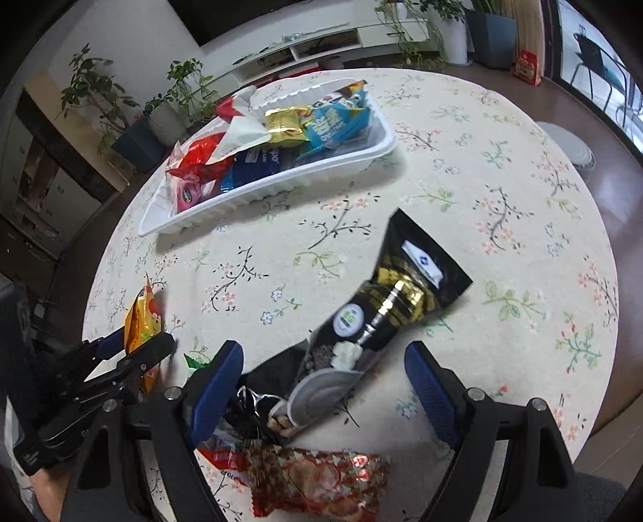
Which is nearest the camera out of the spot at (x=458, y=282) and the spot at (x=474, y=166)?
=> The spot at (x=458, y=282)
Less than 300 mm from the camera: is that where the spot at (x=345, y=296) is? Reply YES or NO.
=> YES
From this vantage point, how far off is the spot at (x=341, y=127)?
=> 173 mm
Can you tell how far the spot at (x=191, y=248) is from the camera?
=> 208 mm
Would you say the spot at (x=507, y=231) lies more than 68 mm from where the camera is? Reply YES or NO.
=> YES
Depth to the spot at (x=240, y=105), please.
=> 203 mm
